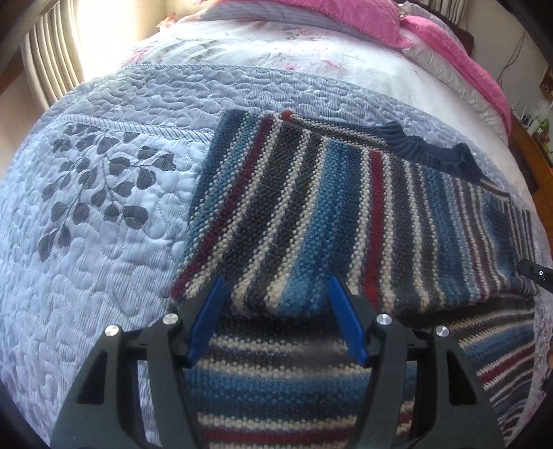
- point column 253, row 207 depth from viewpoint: 15.1 cm
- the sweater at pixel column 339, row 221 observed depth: 15.0 cm
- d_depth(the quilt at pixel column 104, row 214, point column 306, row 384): 3.3 cm
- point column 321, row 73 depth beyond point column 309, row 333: 14.0 cm
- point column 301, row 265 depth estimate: 13.5 cm
